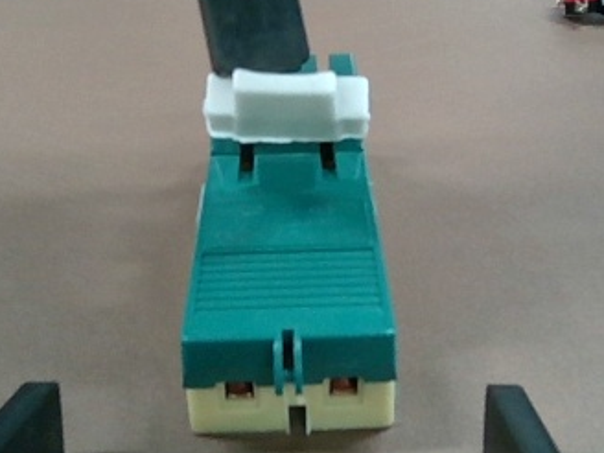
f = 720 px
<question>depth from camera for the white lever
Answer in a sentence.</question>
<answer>I'd say 18 cm.</answer>
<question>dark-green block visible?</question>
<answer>yes</answer>
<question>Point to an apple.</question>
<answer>I don't see the apple anywhere in the frame.</answer>
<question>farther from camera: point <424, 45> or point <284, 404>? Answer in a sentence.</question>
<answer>Point <424, 45> is farther.</answer>
